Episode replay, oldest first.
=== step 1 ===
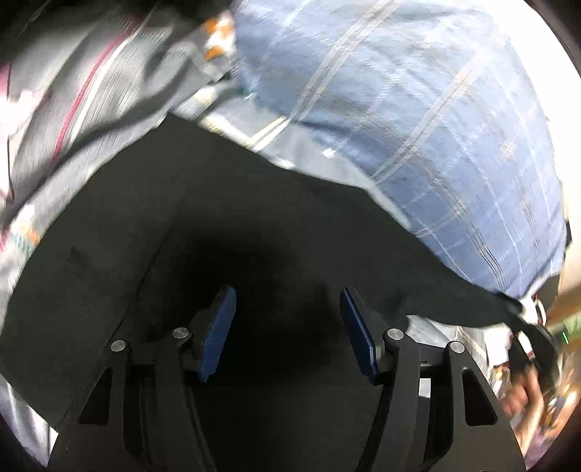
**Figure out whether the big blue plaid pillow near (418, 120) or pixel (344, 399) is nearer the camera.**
Pixel (344, 399).

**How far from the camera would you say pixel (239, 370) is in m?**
0.107 meters.

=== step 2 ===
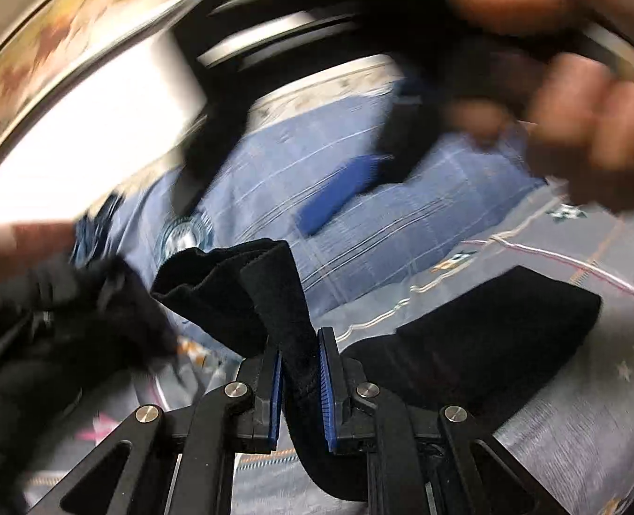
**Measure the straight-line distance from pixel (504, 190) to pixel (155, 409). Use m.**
0.755 meters.

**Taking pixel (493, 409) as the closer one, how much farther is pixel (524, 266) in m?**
0.139 meters.

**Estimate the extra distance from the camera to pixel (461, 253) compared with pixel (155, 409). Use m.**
0.391 meters.

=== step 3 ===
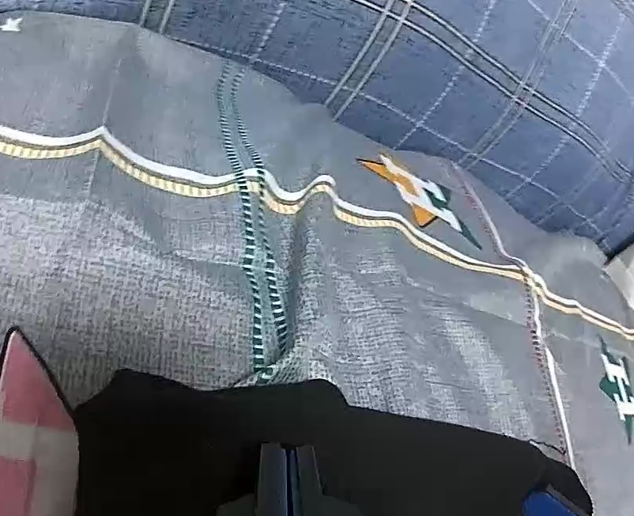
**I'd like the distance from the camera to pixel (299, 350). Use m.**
0.171 meters.

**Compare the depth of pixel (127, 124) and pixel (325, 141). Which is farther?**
Pixel (325, 141).

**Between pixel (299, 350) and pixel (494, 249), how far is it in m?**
0.223 meters.

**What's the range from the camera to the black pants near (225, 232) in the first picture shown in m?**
0.140 meters.

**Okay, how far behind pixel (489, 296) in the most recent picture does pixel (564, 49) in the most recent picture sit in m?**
0.093 meters.

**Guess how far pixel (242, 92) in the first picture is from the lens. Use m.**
0.248 meters.

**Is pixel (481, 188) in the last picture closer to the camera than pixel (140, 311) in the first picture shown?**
No.

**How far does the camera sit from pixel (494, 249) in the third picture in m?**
0.342 meters.

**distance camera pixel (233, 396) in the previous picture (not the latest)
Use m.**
0.076 meters.

